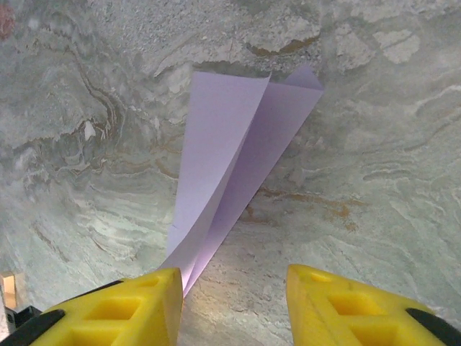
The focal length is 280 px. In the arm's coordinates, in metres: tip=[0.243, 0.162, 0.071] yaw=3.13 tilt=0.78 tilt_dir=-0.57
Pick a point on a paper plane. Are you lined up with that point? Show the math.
Paper plane: pixel (230, 152)
Where the gripper would land if lowered straight down: (310, 239)
Error right in the image ≈ -0.048 m
Error up in the image ≈ 0.043 m
Image right, in the arm's axes = (cos(yaw), sin(yaw)) = (cos(3.13), sin(3.13)) = (-1.000, 0.012)
Image up, in the arm's axes = (-sin(yaw), cos(yaw)) = (-0.012, -1.000)
Move = error right * image right + error up * image up = -0.048 * (-1.000, 0.012) + 0.043 * (-0.012, -1.000) = (0.047, -0.044) m
Target = tip + move = (0.243, 0.162) + (0.047, -0.044) = (0.290, 0.118) m
Distance to move = sqrt(0.047^2 + (-0.044)^2) = 0.064 m
Lined up (within 0.02 m)? 0.064 >= 0.02, so no
